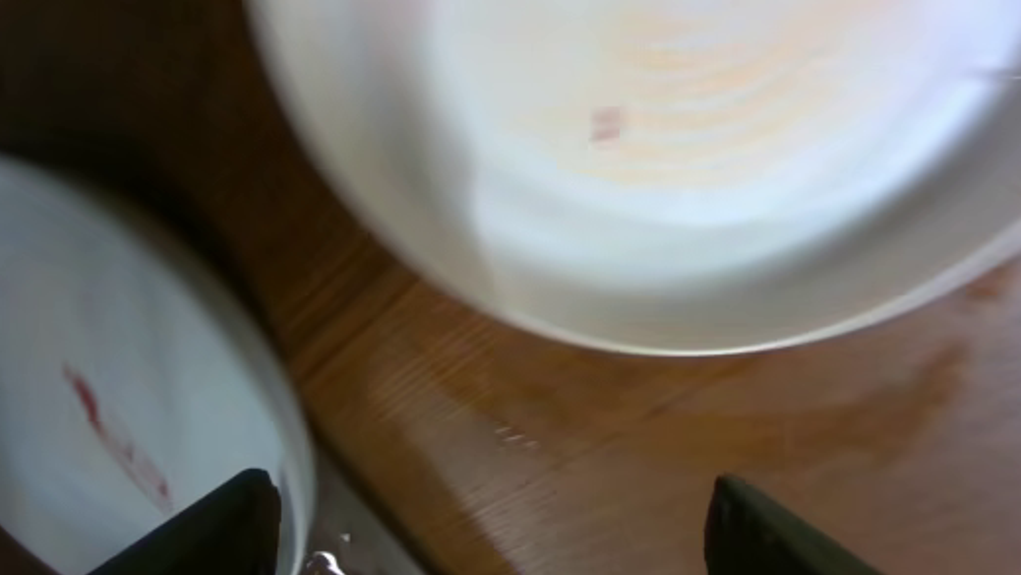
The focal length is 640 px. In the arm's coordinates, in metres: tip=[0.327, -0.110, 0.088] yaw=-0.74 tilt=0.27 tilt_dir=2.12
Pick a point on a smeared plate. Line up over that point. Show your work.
Smeared plate: at (63, 412)
Going straight down, the gripper lands at: (572, 290)
Gap right in the image ≈ -0.189 m
Gap up in the image ≈ -0.069 m
Image right, in the arm's axes = (cos(yaw), sin(yaw)) = (cos(-0.74), sin(-0.74)) = (0.738, -0.674)
Image up, in the arm's axes = (-sin(yaw), cos(yaw)) = (0.674, 0.738)
Move = gap right · image right + gap up · image up = -0.189 · (0.738, -0.674) + (-0.069) · (0.674, 0.738) = (-0.186, 0.076) m
New position = tip + move = (0.327, -0.110) + (-0.186, 0.076) = (0.141, -0.034) m
Distance to move = √((-0.186)² + 0.076²) = 0.201 m
Lined up already (within 0.02 m)? 0.201 ≥ 0.02, so no
